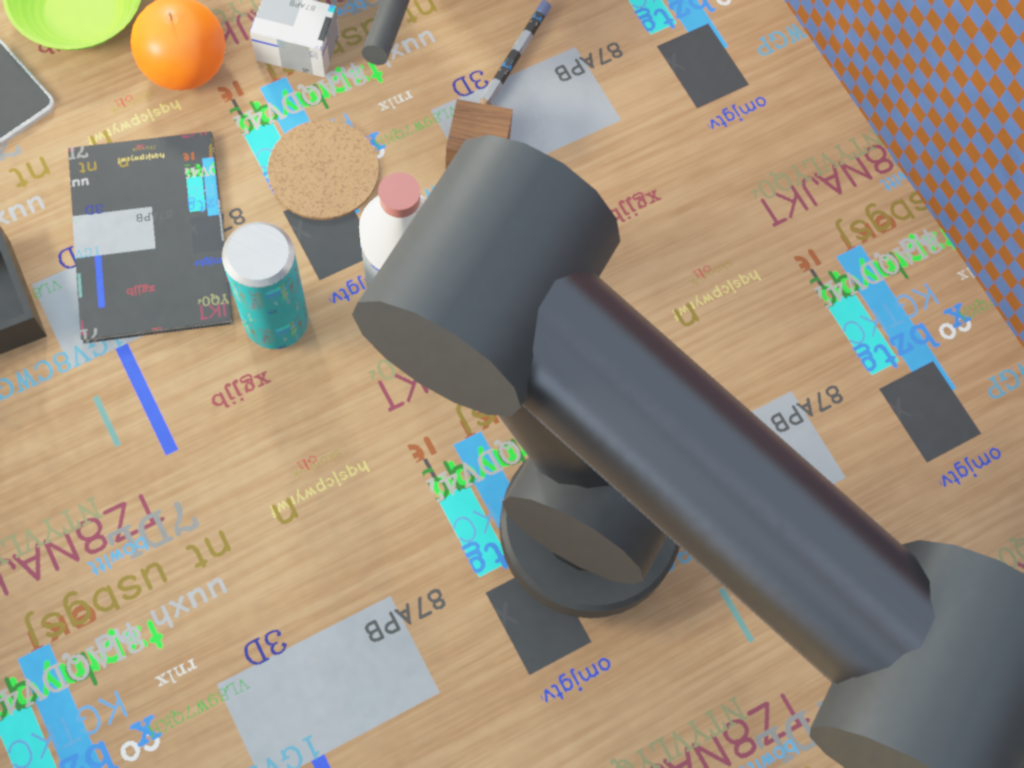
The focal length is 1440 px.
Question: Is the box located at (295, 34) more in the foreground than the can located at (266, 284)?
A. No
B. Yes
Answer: A. No

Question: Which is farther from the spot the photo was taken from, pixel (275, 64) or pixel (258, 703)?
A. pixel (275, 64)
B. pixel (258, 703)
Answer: A. pixel (275, 64)

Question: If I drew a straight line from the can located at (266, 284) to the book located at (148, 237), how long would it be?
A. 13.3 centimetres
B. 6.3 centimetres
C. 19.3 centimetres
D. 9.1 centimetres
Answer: C. 19.3 centimetres

